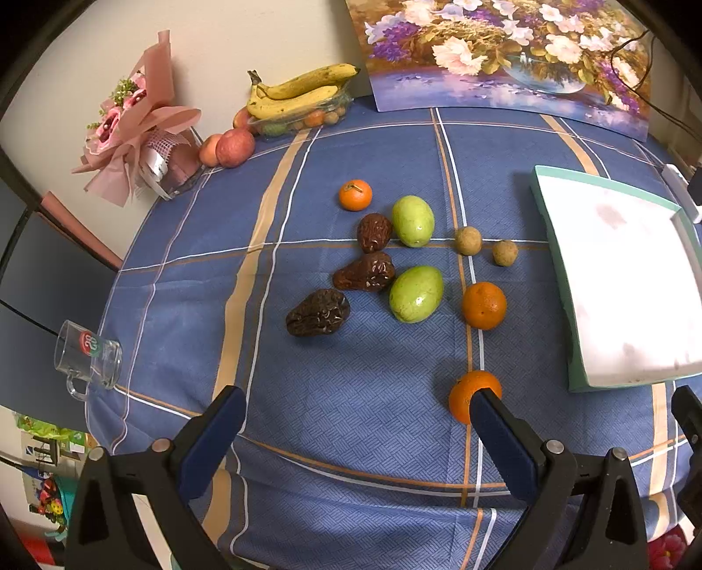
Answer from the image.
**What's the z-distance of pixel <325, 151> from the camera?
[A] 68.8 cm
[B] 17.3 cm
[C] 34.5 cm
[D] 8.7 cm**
C

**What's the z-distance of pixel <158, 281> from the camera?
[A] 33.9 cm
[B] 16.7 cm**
A

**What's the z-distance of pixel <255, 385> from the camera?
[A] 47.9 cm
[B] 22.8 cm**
B

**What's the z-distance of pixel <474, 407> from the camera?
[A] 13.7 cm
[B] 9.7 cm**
B

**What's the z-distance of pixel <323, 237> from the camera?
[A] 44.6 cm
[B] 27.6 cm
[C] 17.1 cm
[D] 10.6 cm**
B

